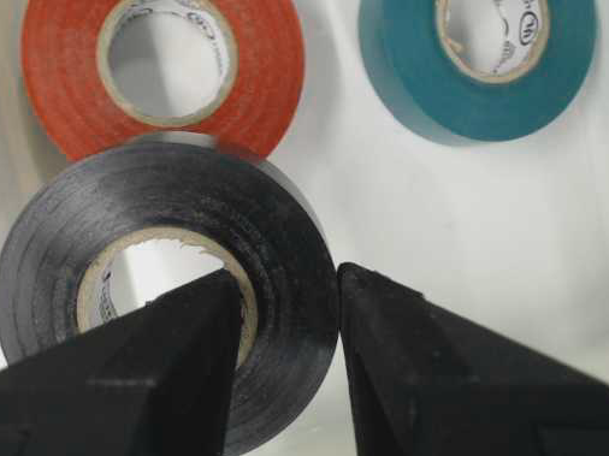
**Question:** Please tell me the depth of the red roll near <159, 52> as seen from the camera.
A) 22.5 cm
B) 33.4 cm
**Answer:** A)

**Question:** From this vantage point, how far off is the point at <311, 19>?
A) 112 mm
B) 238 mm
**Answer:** B)

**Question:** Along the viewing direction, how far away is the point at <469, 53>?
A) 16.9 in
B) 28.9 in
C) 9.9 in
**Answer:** C)

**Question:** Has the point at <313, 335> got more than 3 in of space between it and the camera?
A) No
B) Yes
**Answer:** B)

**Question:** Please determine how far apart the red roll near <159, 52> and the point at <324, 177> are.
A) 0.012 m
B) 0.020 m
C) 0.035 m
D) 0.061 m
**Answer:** D)

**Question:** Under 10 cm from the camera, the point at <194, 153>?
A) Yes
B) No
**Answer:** B)

